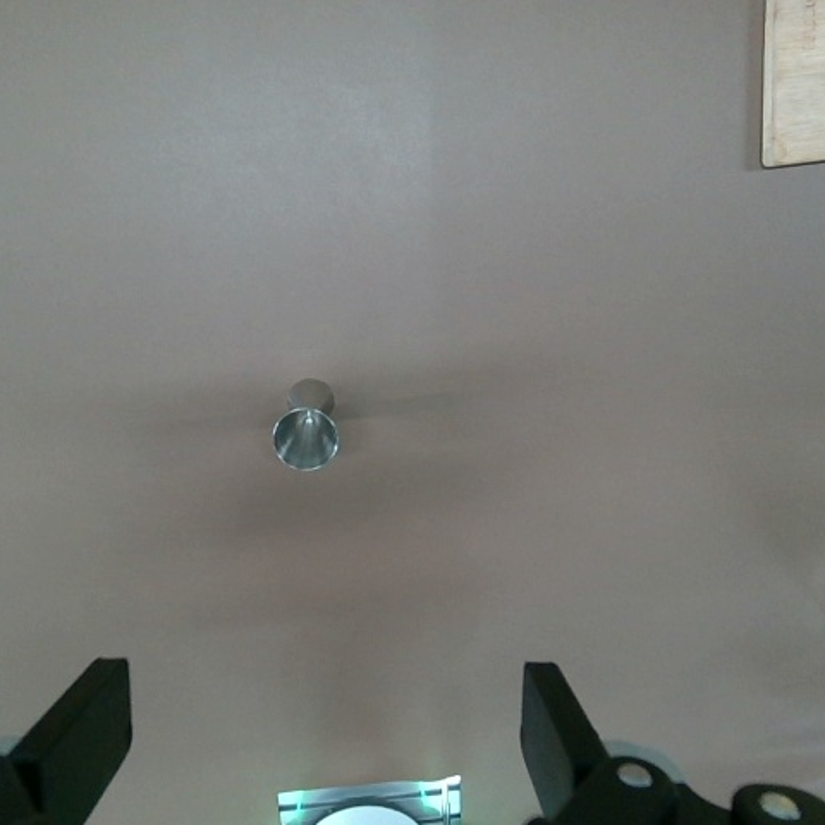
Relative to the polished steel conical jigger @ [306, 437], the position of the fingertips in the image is lower.
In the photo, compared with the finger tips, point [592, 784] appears lower.
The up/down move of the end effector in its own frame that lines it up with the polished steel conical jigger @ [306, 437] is 1.8 cm up.
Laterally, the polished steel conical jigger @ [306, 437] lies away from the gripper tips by 4.1 cm left.
